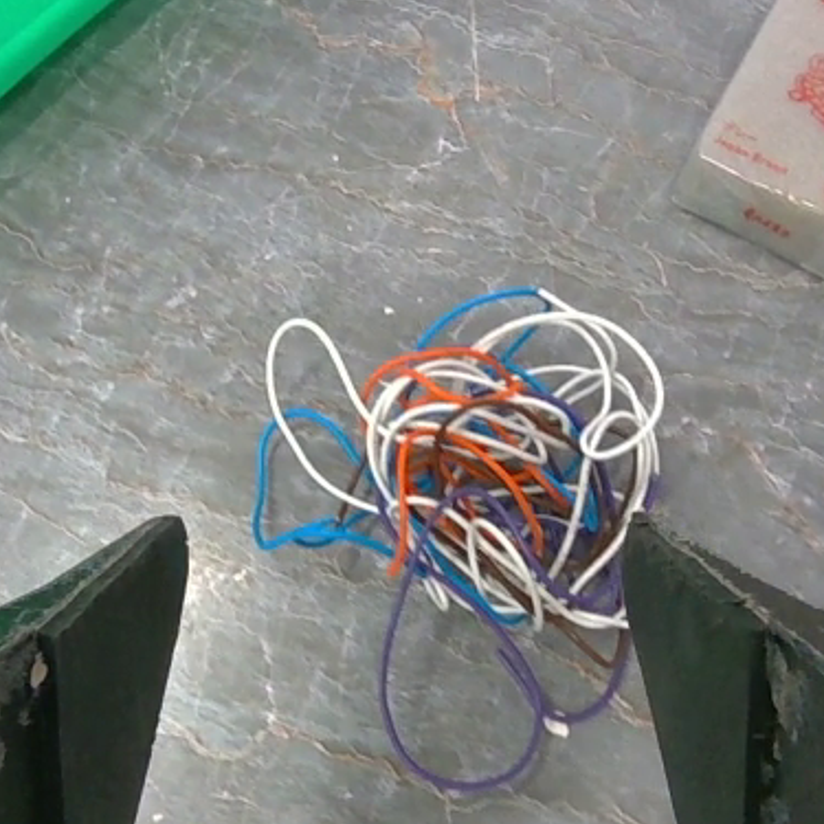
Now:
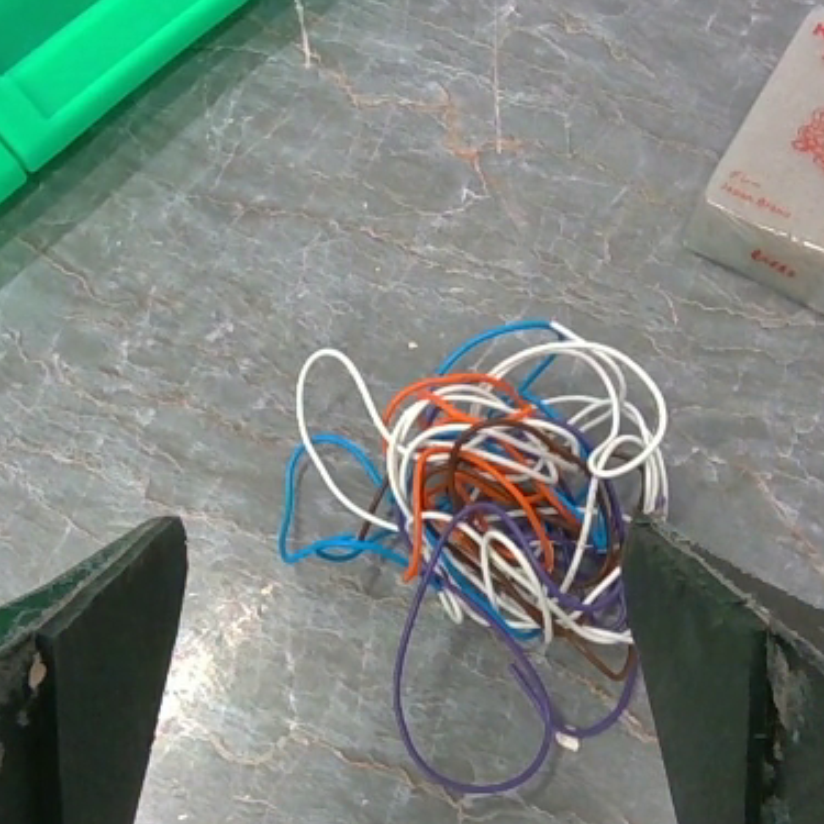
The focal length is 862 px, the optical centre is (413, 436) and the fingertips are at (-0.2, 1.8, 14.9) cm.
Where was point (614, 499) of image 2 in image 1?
[604, 477]
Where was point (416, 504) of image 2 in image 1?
[399, 488]
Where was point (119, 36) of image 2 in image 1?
out of view
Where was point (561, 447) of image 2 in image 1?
[549, 424]
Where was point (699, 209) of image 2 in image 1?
[691, 164]
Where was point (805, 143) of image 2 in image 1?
[802, 93]
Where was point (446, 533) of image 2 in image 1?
[432, 519]
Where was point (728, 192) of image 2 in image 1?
[722, 146]
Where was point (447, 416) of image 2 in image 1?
[429, 393]
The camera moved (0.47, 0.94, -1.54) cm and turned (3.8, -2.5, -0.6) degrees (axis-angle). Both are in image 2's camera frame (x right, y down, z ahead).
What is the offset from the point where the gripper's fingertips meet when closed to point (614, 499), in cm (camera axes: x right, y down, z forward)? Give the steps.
Match in image 1: (604, 477)
Lens distortion: small
Corrected for the turn = (604, 477) rotated by (-3.8, 2.5, 0.6) degrees = (644, 538)
Disparity in y = 538 − 499 = 39 px
Pixels from centre = 538 − 436 = 102 px
Depth = (focal length × move down − pixels from centre × move ahead) ÷ disparity = (862 × 0.94 − 102 × (-1.54)) ÷ 39 = (810.28 − (-157.08)) ÷ 39 = 967.36 ÷ 39 = 24.8 cm
Right of the camera = (x − centre x) × depth ÷ focal length = (614 − 413) × 24.8 ÷ 862 = 5.8 cm
Down from the camera = (y − centre y) × depth ÷ focal length = (499 − 436) × 24.8 ÷ 862 = 1.8 cm
Offset = (right, down, depth) − fingertips = (5.8, 1.8, 24.8) − (-0.2, 1.8, 14.9) = (6.0, 0.0, 9.9) cm
Would the fingertips close on that exact spot? no
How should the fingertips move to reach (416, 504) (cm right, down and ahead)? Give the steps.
Match in image 1: (399, 488)
Lens distortion: small
Corrected for the turn = (399, 488) rotated by (-3.8, 2.5, 0.6) degrees = (436, 546)
Disparity in y = 546 − 504 = 42 px
Pixels from centre = 546 − 436 = 110 px
Depth = (focal length × move down − pixels from centre × move ahead) ÷ disparity = (862 × 0.94 − 110 × (-1.54)) ÷ 42 = (810.28 − (-169.4)) ÷ 42 = 979.68 ÷ 42 = 23.3 cm
Right of the camera = (x − centre x) × depth ÷ focal length = (416 − 413) × 23.3 ÷ 862 = 0.1 cm
Down from the camera = (y − centre y) × depth ÷ focal length = (504 − 436) × 23.3 ÷ 862 = 1.8 cm
Offset = (right, down, depth) − fingertips = (0.1, 1.8, 23.3) − (-0.2, 1.8, 14.9) = (0.3, 0.0, 8.4) cm
Would the fingertips close on that exact spot? no
